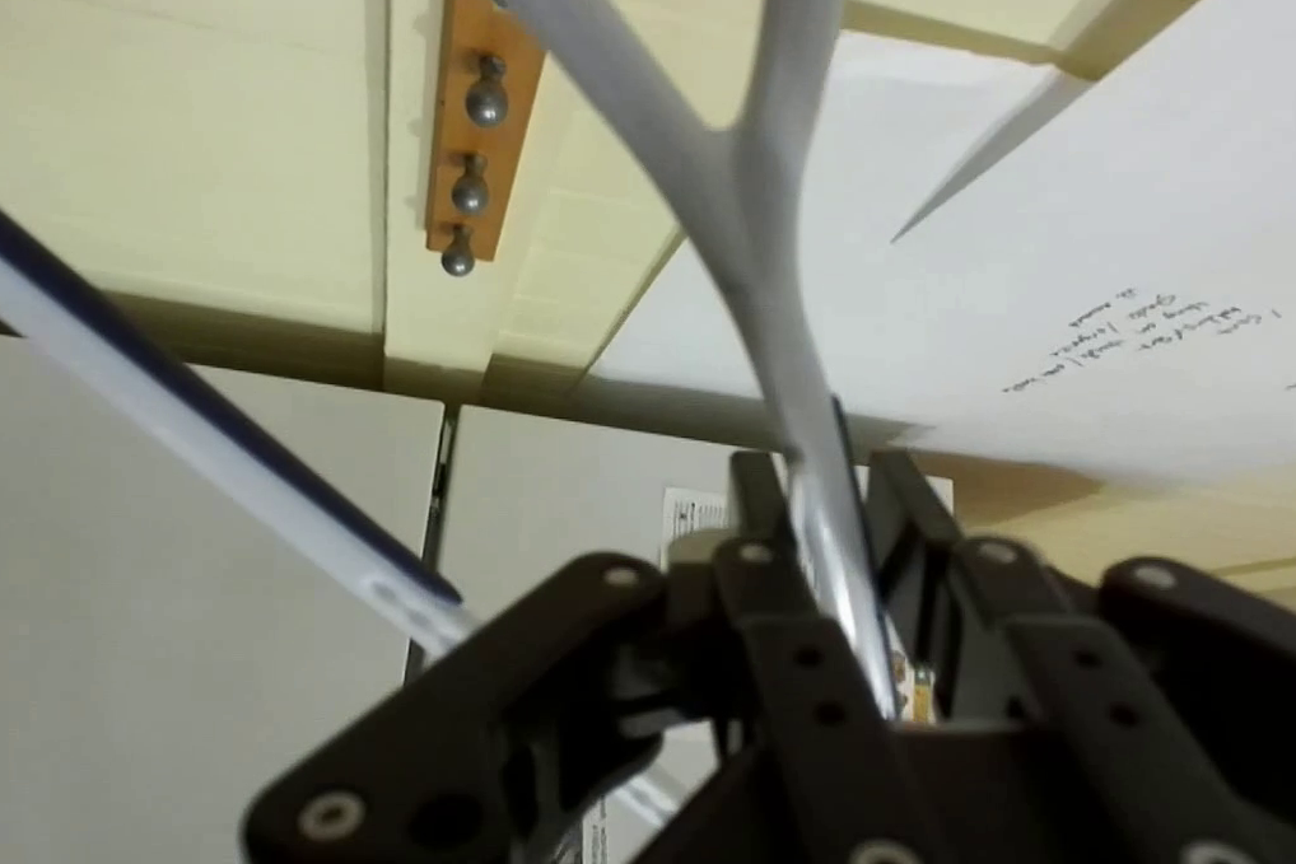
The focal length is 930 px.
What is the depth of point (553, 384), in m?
0.893
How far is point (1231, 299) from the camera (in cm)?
62.1
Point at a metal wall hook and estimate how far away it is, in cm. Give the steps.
Position in the image: (484, 98)
Endpoints: (486, 54), (486, 127)
Size in the image = 127 − 54 = 73 px
Physical size ≈ 3.3 cm
Distance from the camera = focal length × physical size ÷ size in the image = 930 × 3.3 ÷ 73 = 42.0 cm
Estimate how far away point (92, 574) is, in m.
0.699
